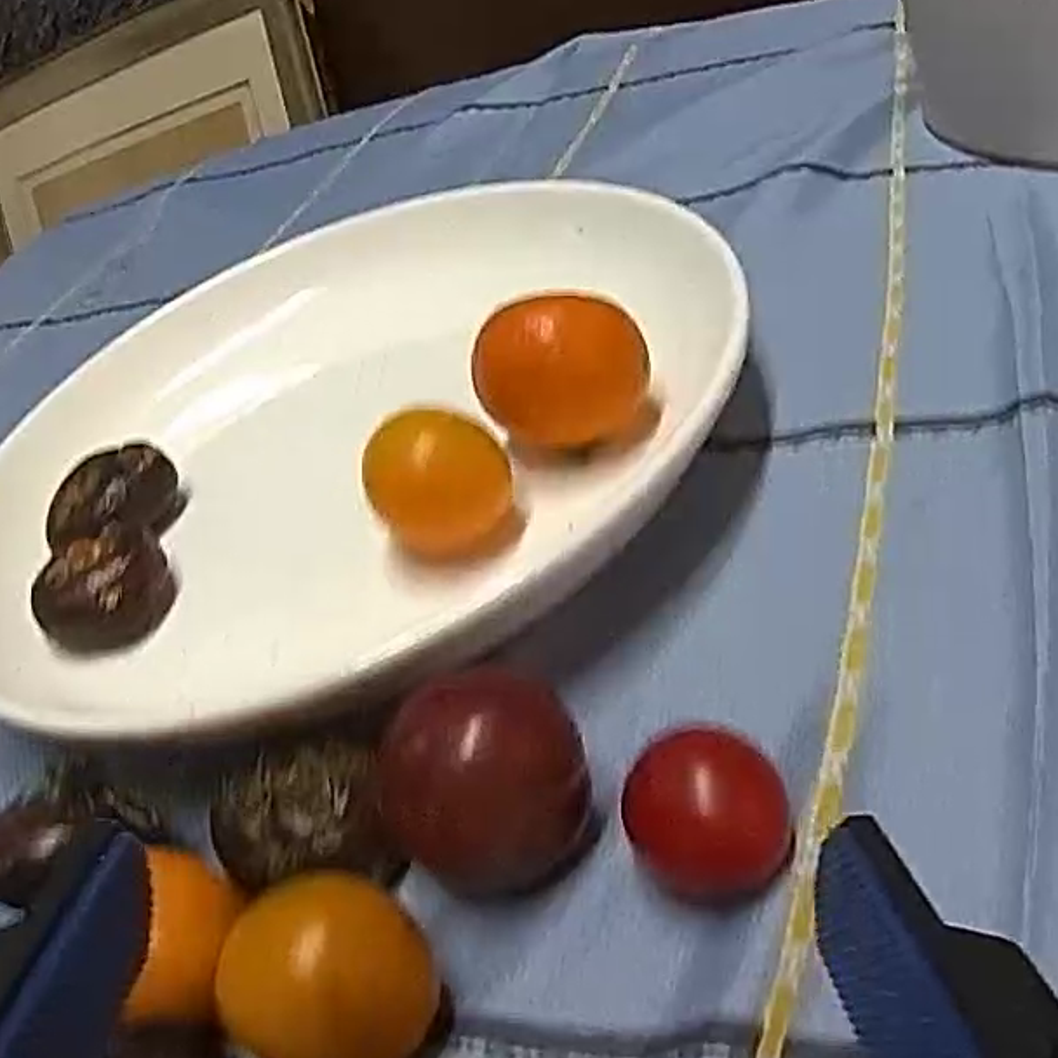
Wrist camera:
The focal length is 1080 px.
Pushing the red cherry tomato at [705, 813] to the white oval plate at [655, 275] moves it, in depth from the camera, farther
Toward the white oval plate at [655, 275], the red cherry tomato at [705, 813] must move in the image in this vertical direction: up.
